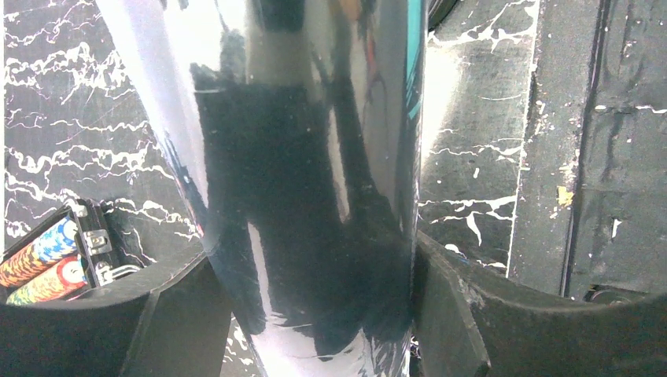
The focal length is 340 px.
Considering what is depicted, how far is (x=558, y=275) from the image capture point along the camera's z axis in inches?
9.02

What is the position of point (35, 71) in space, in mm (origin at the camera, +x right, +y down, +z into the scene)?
(-413, -172, 476)

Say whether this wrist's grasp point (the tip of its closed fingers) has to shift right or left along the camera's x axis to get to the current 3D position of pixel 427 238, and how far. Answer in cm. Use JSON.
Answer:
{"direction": "right", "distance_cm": 3.8}

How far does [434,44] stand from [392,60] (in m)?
0.212

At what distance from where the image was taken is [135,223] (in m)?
0.399

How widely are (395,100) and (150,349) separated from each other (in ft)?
0.243

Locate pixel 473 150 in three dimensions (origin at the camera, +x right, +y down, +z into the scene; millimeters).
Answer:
(104, -30, 241)

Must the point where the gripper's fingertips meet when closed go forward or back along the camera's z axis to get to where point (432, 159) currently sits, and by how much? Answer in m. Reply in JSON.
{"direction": "forward", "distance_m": 0.104}

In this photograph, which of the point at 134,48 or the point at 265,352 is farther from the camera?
the point at 265,352

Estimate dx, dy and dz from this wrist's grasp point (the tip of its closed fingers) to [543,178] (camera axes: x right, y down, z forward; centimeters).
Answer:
(14.9, -2.7, 8.0)

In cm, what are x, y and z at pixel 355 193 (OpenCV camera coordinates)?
(0.6, 0.0, 7.6)

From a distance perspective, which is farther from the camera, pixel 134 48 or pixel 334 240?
pixel 334 240

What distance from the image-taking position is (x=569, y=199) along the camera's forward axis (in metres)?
0.225

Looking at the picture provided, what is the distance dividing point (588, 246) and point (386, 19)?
236 mm

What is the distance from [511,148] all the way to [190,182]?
0.223 meters

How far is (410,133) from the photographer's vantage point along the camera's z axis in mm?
79

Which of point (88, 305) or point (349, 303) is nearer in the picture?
point (88, 305)

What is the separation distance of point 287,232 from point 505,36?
0.232 metres

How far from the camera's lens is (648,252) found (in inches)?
8.10

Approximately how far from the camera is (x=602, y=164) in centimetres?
21.5

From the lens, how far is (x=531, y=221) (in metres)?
0.234

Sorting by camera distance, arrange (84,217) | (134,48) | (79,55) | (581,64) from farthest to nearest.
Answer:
(79,55) → (84,217) → (581,64) → (134,48)

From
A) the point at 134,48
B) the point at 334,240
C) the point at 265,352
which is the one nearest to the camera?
the point at 134,48

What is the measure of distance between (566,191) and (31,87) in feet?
2.154

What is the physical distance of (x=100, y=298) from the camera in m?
0.068

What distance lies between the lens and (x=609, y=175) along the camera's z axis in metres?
0.214

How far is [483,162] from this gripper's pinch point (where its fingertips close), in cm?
14.9
